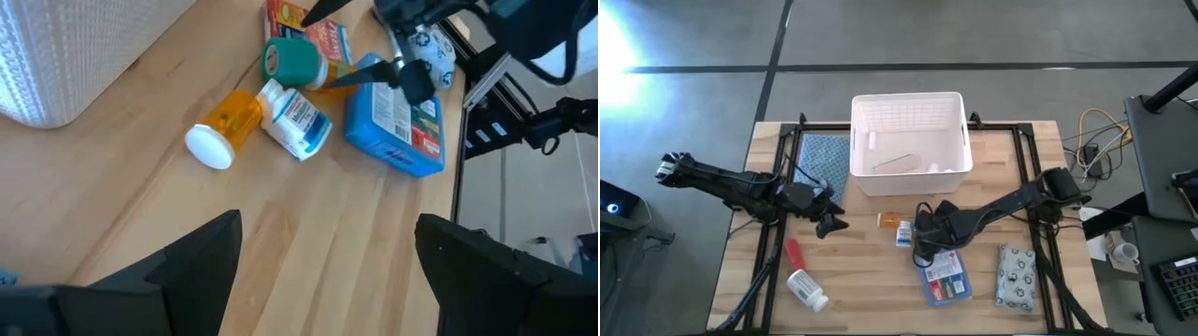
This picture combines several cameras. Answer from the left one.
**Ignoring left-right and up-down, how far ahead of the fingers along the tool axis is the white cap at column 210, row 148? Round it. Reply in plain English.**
Roughly 16 centimetres ahead of the tips.

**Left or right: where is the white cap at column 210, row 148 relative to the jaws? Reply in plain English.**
Pretty sure it's left.

